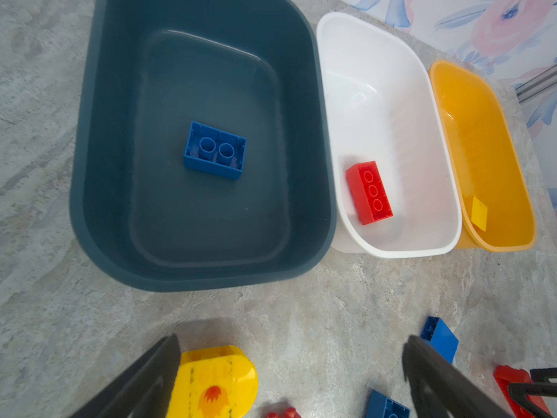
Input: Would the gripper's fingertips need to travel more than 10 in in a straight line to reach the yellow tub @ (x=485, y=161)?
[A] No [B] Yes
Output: B
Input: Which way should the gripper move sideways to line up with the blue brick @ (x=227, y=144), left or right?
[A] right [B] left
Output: B
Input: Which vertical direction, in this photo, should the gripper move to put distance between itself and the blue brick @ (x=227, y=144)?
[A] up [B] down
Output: B
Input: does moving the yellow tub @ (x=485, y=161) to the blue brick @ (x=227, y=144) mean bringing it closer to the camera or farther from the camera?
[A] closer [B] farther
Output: A
